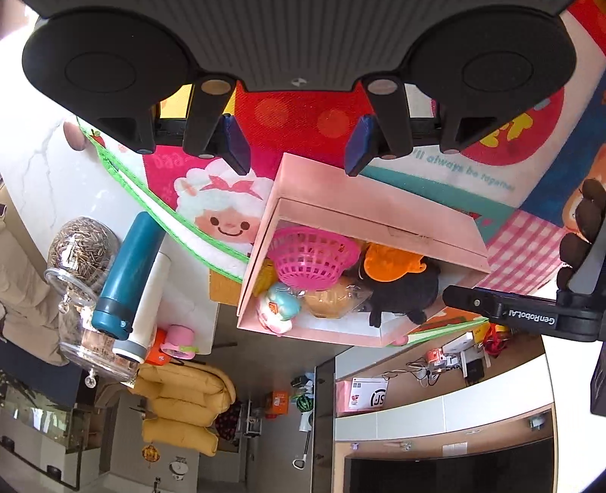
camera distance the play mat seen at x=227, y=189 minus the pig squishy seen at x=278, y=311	-0.038 m
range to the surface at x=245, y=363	2.595 m
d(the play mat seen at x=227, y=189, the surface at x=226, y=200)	0.013 m
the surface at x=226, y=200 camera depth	0.247 m
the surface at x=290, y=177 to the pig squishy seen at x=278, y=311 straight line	0.143 m
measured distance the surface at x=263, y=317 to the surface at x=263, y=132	0.187 m
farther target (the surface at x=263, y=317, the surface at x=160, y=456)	The surface at x=160, y=456
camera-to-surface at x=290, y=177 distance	0.190 m
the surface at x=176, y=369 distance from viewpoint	1.506 m
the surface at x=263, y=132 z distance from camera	0.194 m
